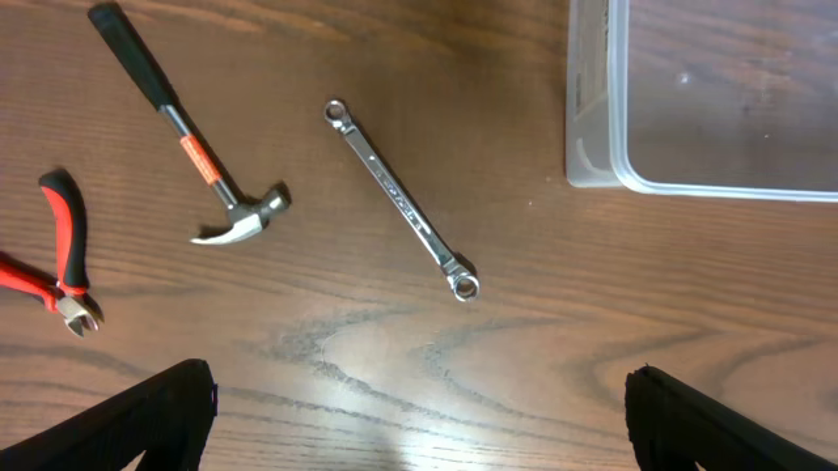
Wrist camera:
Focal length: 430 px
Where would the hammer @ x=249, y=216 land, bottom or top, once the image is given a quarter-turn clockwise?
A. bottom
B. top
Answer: B. top
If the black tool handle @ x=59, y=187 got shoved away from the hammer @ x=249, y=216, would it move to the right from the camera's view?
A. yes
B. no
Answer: B. no
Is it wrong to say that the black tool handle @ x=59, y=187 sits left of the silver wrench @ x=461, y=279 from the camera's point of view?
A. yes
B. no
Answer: B. no
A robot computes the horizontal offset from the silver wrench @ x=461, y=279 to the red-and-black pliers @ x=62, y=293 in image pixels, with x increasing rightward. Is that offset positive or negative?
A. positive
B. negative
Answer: B. negative
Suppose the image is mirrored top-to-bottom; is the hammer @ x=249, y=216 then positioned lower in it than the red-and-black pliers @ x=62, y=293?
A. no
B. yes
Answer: B. yes
